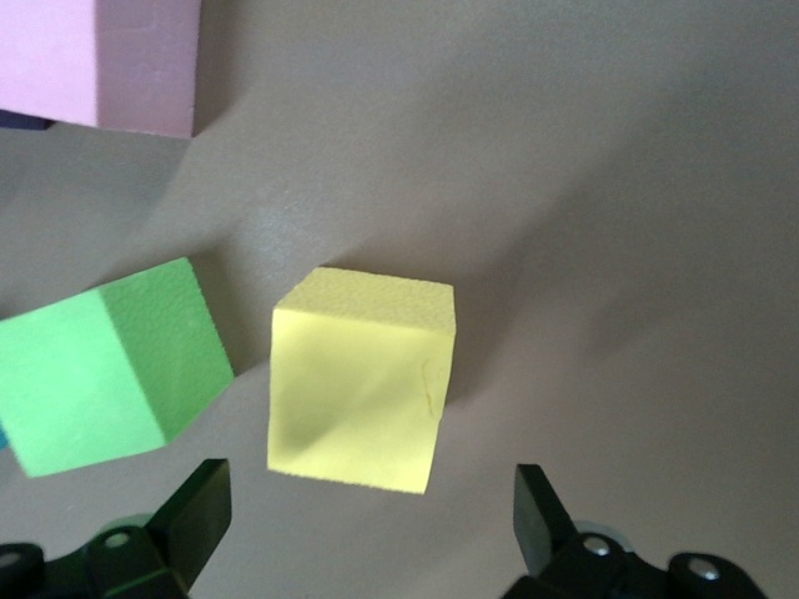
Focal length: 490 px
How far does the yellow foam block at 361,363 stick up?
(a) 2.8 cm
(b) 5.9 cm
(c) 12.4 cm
(b) 5.9 cm
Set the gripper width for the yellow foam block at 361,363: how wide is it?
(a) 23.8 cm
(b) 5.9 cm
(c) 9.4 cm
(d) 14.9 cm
(b) 5.9 cm
